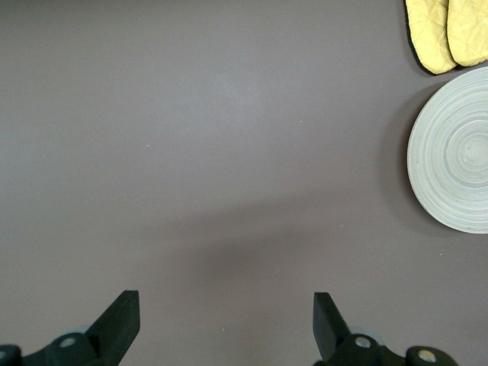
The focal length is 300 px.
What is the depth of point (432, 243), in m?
0.58
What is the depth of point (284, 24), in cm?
51.4
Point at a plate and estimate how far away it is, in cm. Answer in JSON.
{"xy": [447, 142], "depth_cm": 53.4}
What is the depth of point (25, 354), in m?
0.58
